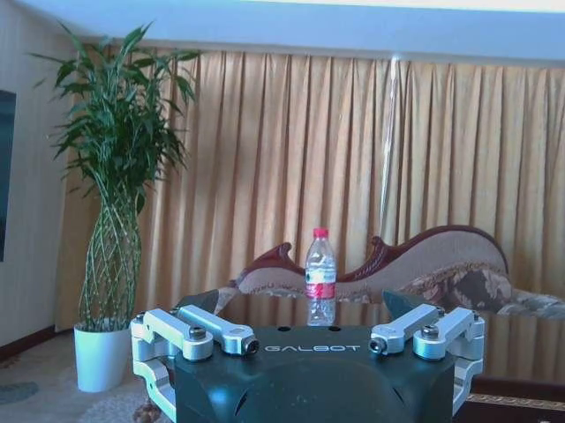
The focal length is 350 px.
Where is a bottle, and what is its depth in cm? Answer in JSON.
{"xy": [320, 259], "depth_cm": 73.1}
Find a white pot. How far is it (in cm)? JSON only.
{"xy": [101, 352], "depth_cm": 192.8}
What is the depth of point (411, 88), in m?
2.720
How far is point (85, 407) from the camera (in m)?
1.785
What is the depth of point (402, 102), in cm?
271.5
